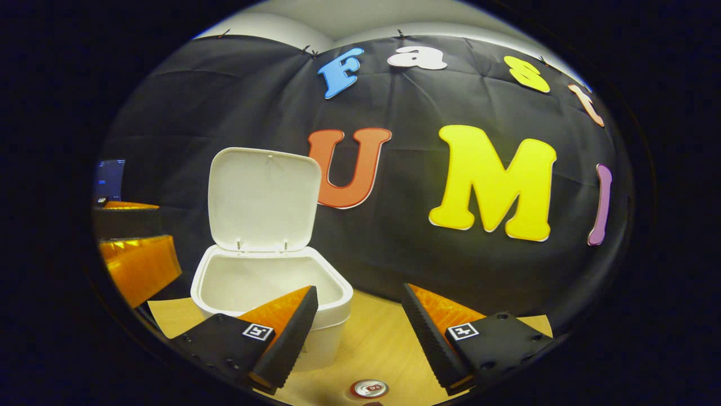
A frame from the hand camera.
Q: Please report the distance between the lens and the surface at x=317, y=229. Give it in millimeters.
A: Approximately 614 millimeters.
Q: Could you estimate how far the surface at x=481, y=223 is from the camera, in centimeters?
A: Around 38.3 centimeters.
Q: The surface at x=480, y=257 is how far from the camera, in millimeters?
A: Somewhere near 382 millimeters.
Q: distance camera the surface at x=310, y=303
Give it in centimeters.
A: The camera is 11.9 centimeters from the surface at x=310, y=303.
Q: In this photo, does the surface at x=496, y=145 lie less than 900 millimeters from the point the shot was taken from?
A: yes
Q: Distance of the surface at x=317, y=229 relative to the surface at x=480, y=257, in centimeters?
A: Straight line: 52.8 centimeters.
